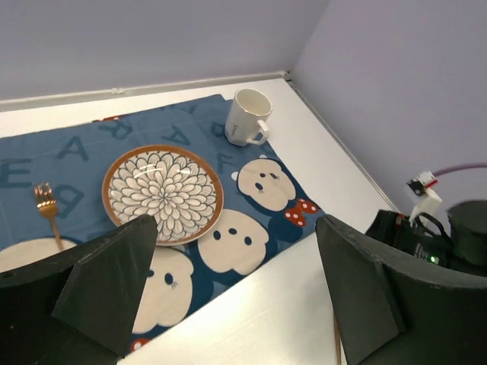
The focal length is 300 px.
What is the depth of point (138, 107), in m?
0.65
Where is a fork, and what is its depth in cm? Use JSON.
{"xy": [42, 192], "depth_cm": 47.5}
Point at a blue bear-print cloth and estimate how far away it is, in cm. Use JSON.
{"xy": [71, 157], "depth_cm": 52.6}
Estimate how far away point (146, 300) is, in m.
0.44
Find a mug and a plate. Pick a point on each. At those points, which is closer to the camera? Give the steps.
Mug: pixel (251, 109), depth ≈ 64.7 cm
Plate: pixel (166, 182), depth ≈ 55.8 cm
Comparison: 55.8 < 64.7
Answer: plate
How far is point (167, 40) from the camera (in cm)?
63.7
